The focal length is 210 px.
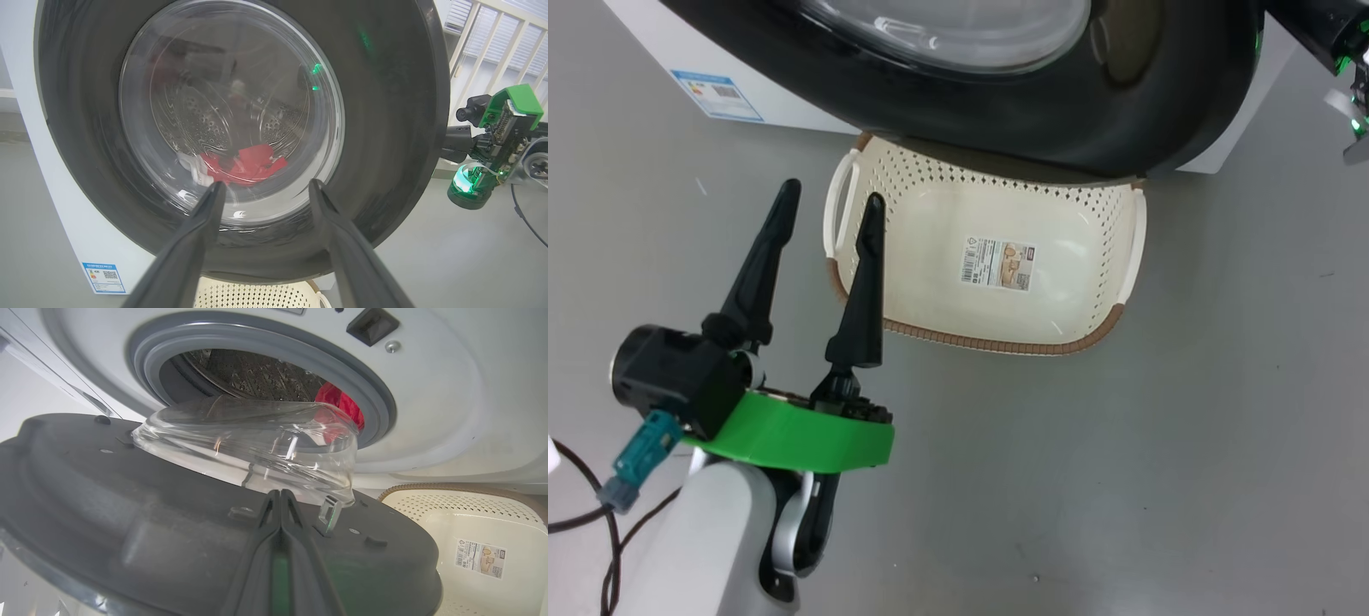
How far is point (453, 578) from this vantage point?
1.242 ft

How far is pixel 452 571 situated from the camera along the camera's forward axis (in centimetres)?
38.6

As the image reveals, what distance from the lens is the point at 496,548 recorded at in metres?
0.379

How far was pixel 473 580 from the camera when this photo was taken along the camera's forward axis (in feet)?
1.265
